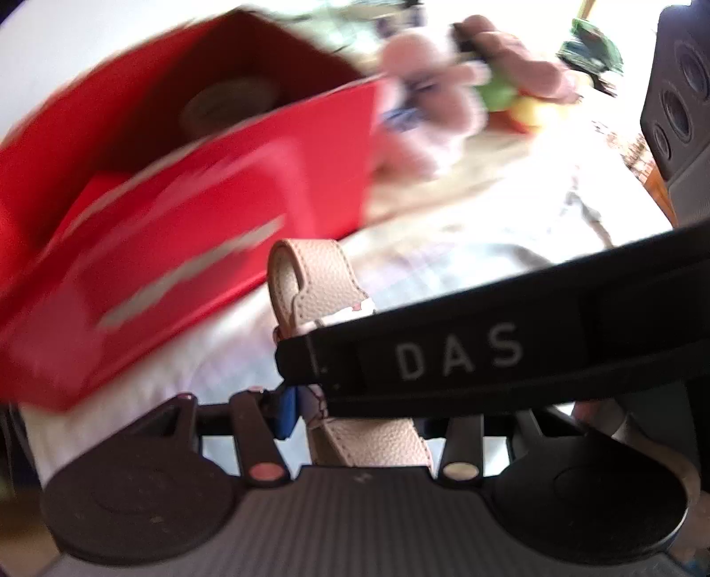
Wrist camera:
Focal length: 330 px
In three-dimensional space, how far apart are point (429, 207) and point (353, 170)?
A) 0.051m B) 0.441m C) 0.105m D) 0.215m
C)
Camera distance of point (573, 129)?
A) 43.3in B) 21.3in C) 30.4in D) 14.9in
D)
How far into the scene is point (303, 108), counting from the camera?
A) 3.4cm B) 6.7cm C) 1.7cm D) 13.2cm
D)
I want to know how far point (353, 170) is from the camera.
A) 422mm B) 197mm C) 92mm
B)
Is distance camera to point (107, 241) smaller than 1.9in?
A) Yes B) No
B)
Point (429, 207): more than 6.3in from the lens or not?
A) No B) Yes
B)
